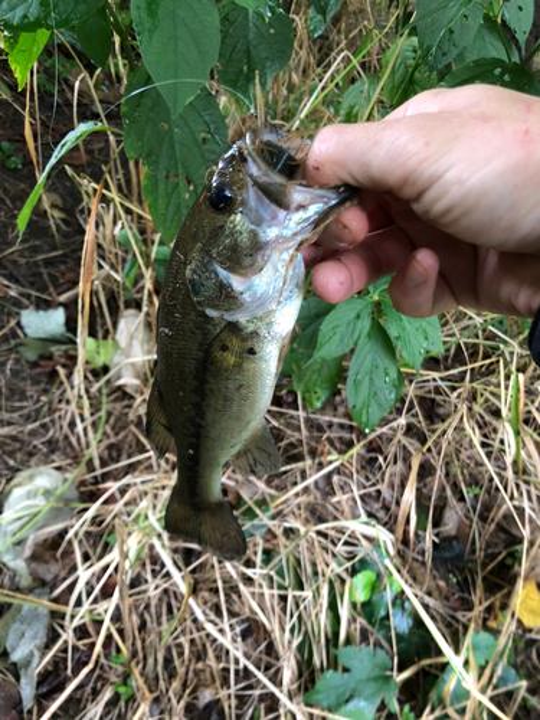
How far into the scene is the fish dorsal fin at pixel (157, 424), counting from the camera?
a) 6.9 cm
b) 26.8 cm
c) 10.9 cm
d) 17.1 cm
b
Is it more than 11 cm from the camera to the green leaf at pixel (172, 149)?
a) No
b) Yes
b
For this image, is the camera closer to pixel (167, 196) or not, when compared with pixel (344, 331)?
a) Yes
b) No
a
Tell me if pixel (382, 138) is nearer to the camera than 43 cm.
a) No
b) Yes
b
